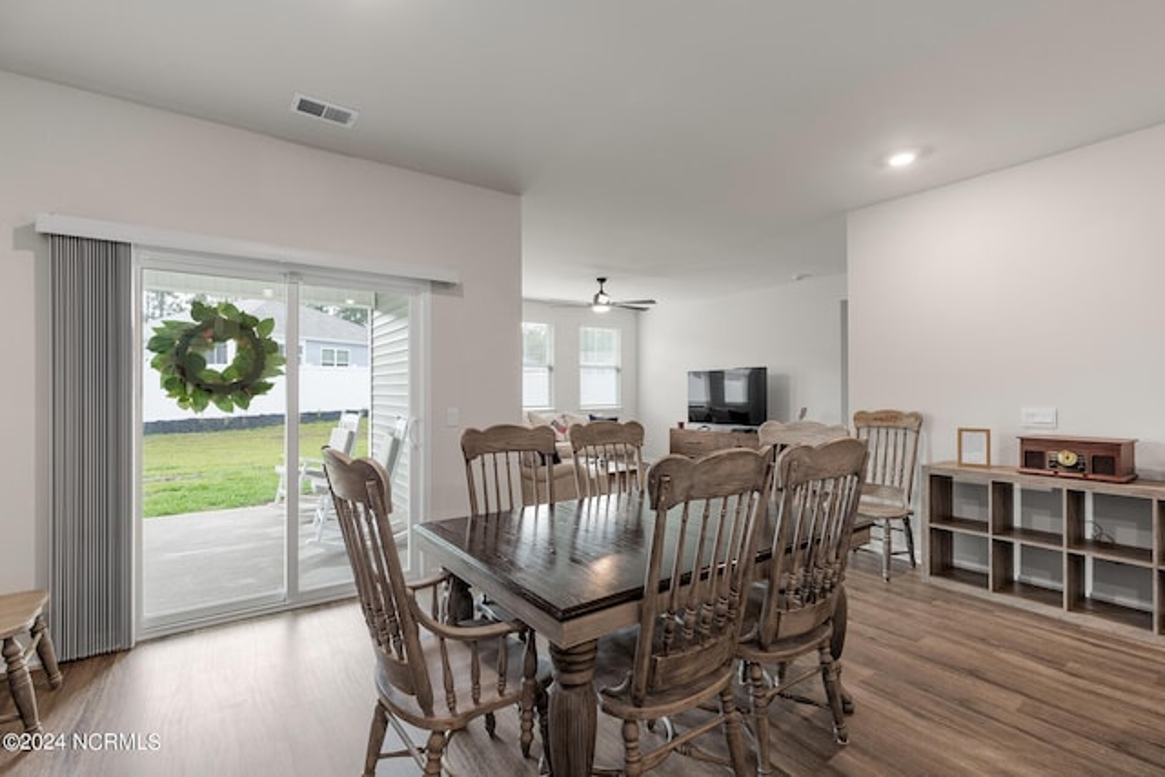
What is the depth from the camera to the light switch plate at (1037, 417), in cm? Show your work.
Opposite edges: (1020, 418), (1058, 418)
True span across the view ≈ 23.7 cm
Span in the image = 1058 - 1020 = 38 px
Focal length ≈ 560 px
Distance from the camera = focal length · true span / span in the image = 560 · 23.7 / 38 = 349.3 cm
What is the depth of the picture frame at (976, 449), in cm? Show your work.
Opposite edges: (973, 427), (973, 466)
True span across the view ≈ 25.7 cm
Span in the image = 466 - 427 = 39 px
Distance from the camera = focal length · true span / span in the image = 560 · 25.7 / 39 = 369.0 cm
